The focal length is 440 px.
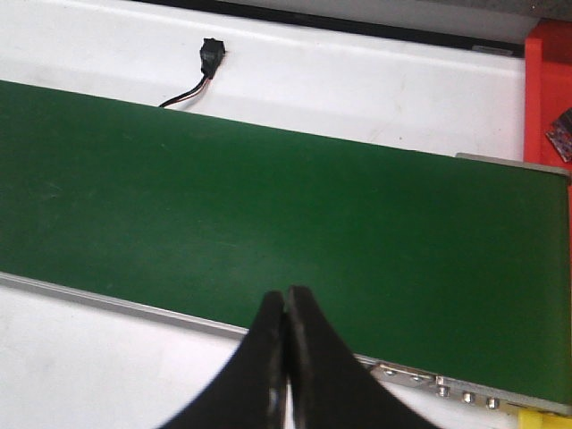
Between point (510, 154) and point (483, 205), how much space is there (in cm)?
12.2

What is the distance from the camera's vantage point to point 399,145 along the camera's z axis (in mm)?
400

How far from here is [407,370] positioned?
0.26 meters

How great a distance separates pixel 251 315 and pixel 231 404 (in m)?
0.21

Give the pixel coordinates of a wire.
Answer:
[212,53]

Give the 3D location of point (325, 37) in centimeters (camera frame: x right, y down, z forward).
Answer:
(4.4, -17.2, 45.8)

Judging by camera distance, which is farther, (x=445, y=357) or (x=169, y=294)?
(x=169, y=294)

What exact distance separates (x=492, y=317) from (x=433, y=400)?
0.08m

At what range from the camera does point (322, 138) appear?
0.32 metres

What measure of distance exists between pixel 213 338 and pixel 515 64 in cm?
37.8

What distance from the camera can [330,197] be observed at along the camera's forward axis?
30.5 centimetres

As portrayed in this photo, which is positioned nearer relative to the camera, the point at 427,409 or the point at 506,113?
the point at 427,409

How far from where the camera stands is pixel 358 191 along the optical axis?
30.5 centimetres

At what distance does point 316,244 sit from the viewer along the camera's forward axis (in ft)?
0.96

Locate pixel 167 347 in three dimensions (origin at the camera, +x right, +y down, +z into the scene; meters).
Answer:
(-0.087, 0.107, 0.333)

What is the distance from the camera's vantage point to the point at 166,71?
44.8 centimetres

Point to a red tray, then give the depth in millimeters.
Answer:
(547, 89), 415 millimeters

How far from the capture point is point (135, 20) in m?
0.48
